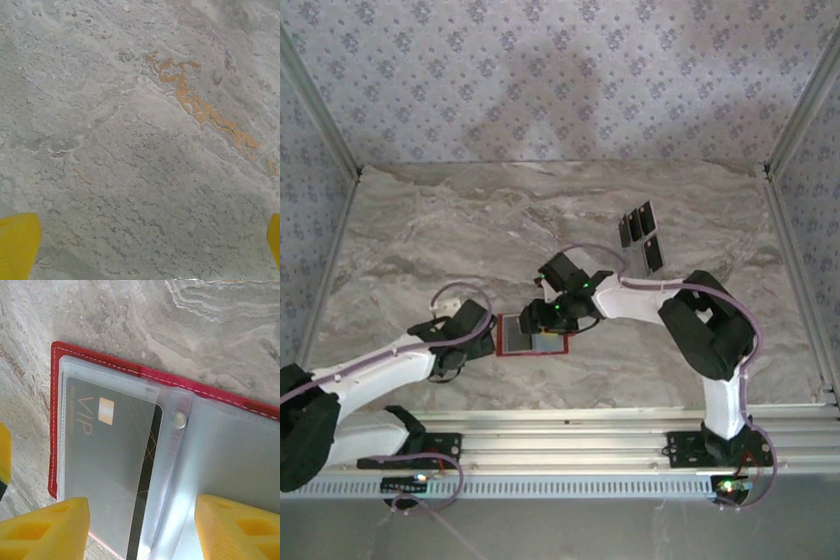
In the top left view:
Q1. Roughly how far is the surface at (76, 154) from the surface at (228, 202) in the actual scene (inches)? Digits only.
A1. 3.1

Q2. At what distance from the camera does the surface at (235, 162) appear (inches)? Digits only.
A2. 4.3

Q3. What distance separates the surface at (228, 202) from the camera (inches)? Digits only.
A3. 4.3

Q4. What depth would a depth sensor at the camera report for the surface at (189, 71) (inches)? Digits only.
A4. 4.5

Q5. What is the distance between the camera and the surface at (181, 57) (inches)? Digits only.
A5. 4.5

